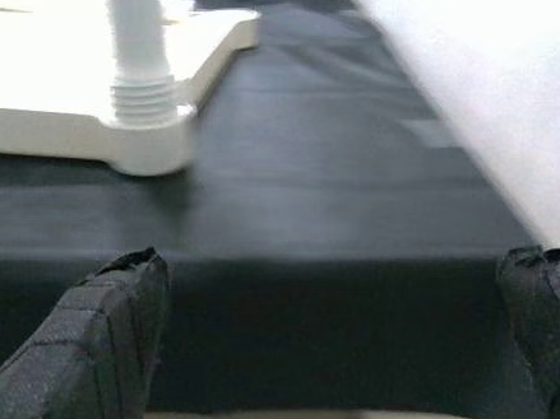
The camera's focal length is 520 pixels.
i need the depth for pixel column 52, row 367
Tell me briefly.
In this image, the depth of pixel column 52, row 367 is roughly 6.5 centimetres.

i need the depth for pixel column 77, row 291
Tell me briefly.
In this image, the depth of pixel column 77, row 291 is roughly 8.2 centimetres.

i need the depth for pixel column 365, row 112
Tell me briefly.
In this image, the depth of pixel column 365, row 112 is roughly 48.1 centimetres.

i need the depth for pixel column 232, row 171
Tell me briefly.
In this image, the depth of pixel column 232, row 171 is roughly 36.5 centimetres.

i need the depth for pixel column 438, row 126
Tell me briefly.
In this image, the depth of pixel column 438, row 126 is roughly 44.9 centimetres.

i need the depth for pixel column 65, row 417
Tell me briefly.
In this image, the depth of pixel column 65, row 417 is roughly 6.2 centimetres.

